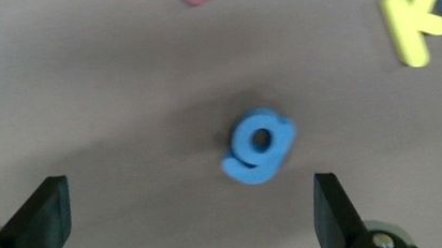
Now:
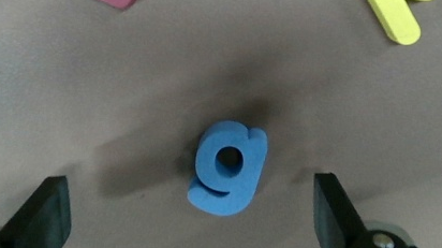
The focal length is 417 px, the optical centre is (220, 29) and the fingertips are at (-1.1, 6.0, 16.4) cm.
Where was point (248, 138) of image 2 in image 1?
[280, 123]
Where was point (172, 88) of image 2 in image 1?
[224, 75]
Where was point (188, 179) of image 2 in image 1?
[223, 151]
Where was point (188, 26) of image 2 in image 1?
[245, 26]
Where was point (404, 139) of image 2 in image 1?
[401, 141]
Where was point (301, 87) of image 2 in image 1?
[327, 89]
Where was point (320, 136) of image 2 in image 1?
[335, 130]
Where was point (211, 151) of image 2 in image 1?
[248, 131]
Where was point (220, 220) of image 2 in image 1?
[246, 188]
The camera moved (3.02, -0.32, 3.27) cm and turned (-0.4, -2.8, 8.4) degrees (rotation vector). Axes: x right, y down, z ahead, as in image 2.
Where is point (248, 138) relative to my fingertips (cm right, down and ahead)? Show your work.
Match in image 1: (280, 123)
Lens distortion: small
Without the rotation = (280, 123) rotated by (0.4, 2.8, -8.4) degrees = (314, 109)
Parallax in x = 314 - 248 = 66 px
Pixels from centre = 314 - 220 = 94 px
Depth = (focal length * move right - pixels from centre * move ahead) / parallax = (417 * 3.02 - 94 * 3.27) / 66 = (1259.34 - 307.38) / 66 = 951.96 / 66 = 14.4 cm
Right of the camera = (x - centre x) * depth / focal length = (248 - 220) * 14.4 / 417 = 1.0 cm
Down from the camera = (y - centre y) * depth / focal length = (138 - 29) * 14.4 / 417 = 3.8 cm
Offset = (right, down, depth) - fingertips = (1.0, 3.8, 14.4) - (-1.1, 6.0, 16.4) = (2.1, -2.2, -2.0) cm
Between the fingers? no
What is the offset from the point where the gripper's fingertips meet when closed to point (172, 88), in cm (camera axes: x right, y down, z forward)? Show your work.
Match in image 1: (224, 75)
Lens distortion: small
Without the rotation = (224, 75) rotated by (0.4, 2.8, -8.4) degrees = (251, 70)
Parallax in x = 251 - 172 = 79 px
Pixels from centre = 251 - 220 = 31 px
Depth = (focal length * move right - pixels from centre * move ahead) / parallax = (417 * 3.02 - 31 * 3.27) / 79 = (1259.34 - 101.37) / 79 = 1157.97 / 79 = 14.7 cm
Right of the camera = (x - centre x) * depth / focal length = (172 - 220) * 14.7 / 417 = -1.7 cm
Down from the camera = (y - centre y) * depth / focal length = (88 - 29) * 14.7 / 417 = 2.1 cm
Offset = (right, down, depth) - fingertips = (-1.7, 2.1, 14.7) - (-1.1, 6.0, 16.4) = (-0.6, -3.9, -1.7) cm
Between the fingers? no
